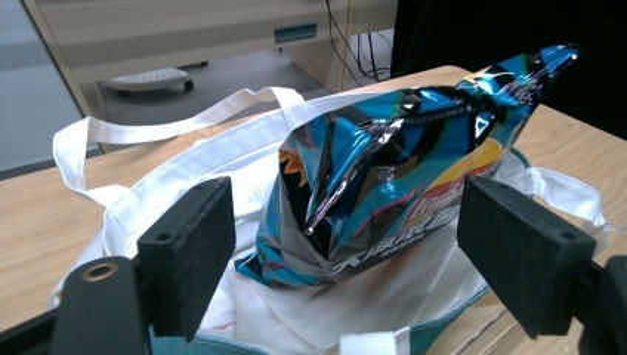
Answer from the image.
Query: Tell me how far into the scene the surface at column 25, row 71 sits, measured from the camera.
Result: 98.4 cm.
Query: How far is the surface at column 287, row 333 from me, looking through this camera?
Result: Roughly 22.5 cm from the viewpoint.
Query: Which is closer to where the photo was taken from, the surface at column 444, row 179 or the surface at column 18, row 96?
Result: The surface at column 444, row 179 is in front.
